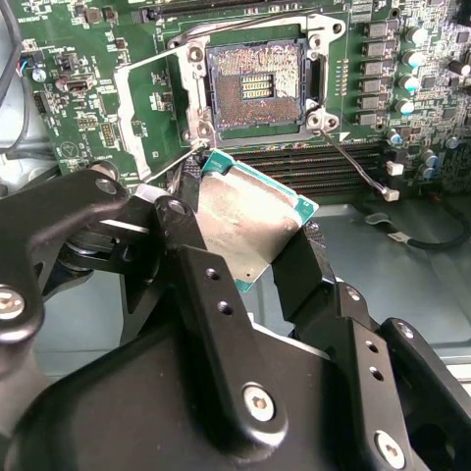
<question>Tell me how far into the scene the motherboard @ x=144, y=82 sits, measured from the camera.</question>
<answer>Around 24.2 cm.</answer>
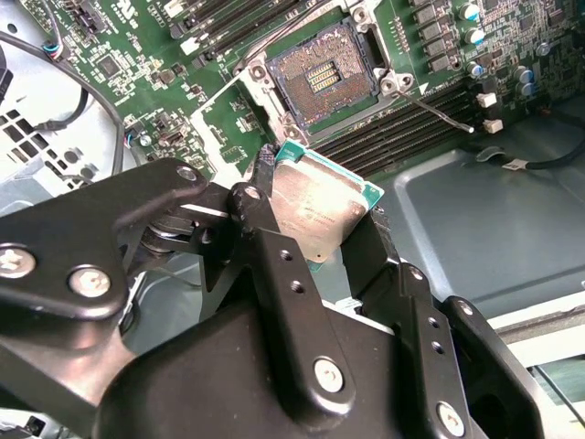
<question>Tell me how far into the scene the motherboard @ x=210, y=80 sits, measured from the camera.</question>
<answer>Around 24.0 cm.</answer>
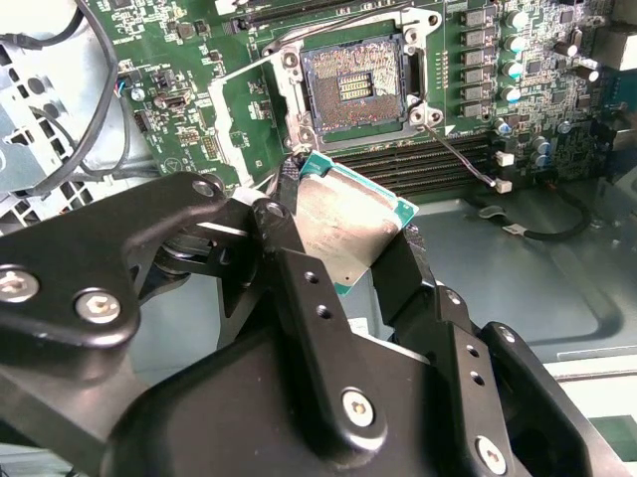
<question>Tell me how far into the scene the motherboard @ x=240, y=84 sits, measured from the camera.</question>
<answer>Around 24.1 cm.</answer>
